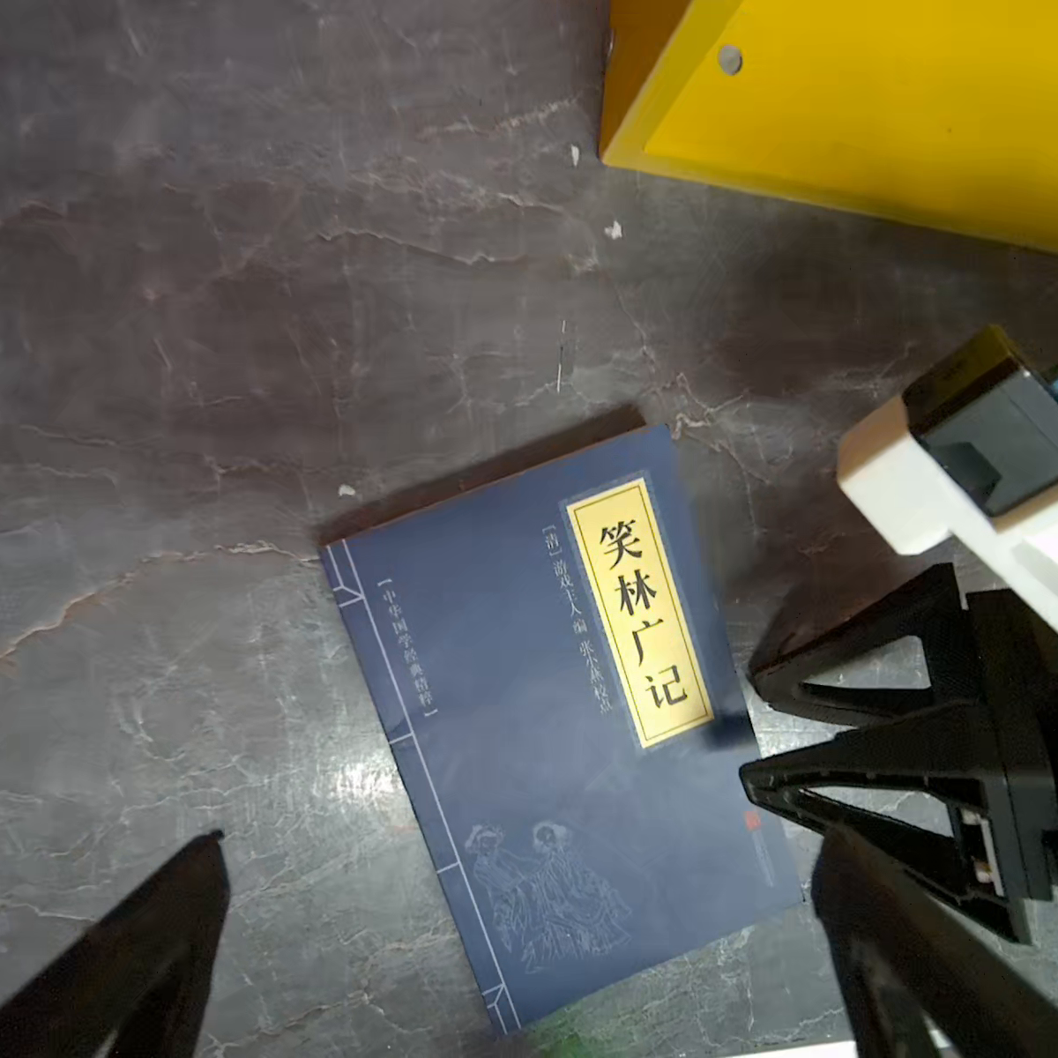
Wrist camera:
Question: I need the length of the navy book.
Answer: 186 mm

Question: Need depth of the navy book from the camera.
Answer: 217 mm

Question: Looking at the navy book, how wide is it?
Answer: 128 mm

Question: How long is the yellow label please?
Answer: 91 mm

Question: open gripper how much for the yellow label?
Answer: 31 mm

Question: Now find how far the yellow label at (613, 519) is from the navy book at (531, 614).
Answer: 44 mm

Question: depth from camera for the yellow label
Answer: 219 mm

